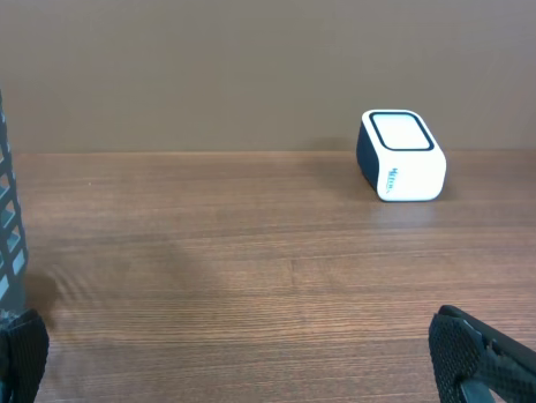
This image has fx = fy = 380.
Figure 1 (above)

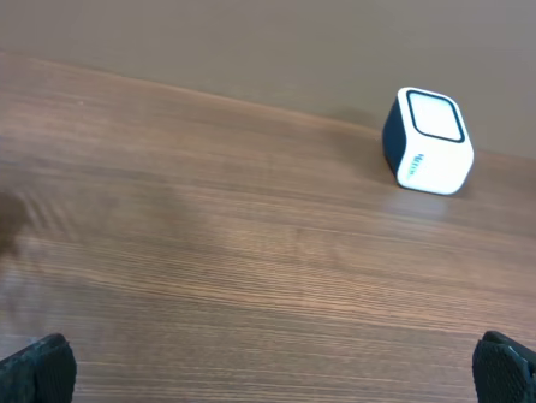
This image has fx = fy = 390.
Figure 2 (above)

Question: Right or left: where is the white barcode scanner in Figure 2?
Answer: Right.

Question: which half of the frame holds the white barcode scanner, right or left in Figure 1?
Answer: Right.

